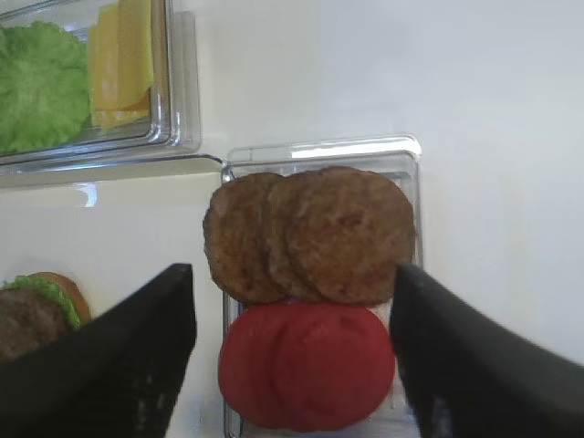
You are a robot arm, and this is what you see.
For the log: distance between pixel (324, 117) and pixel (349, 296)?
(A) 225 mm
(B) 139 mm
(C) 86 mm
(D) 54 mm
B
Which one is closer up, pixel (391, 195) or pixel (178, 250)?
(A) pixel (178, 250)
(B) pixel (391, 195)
B
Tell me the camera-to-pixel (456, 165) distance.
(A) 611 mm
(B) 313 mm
B
